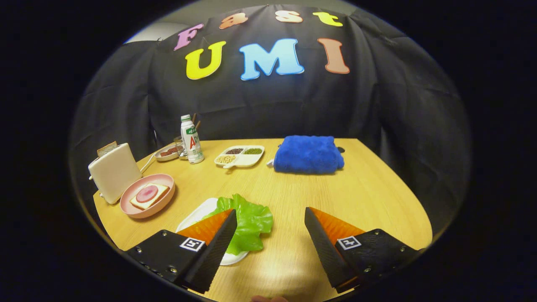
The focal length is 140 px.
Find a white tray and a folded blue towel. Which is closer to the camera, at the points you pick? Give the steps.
White tray: pixel (197, 216), depth ≈ 21.8 cm
Folded blue towel: pixel (308, 154), depth ≈ 35.8 cm
Compare the depths: 21.8 < 35.8
Closer to the camera: white tray
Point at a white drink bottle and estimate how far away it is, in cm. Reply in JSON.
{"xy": [191, 139], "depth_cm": 44.2}
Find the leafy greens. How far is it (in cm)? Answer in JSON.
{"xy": [247, 222], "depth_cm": 17.9}
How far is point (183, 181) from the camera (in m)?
0.360
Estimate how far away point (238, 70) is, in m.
0.625
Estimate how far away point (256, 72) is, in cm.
62.5
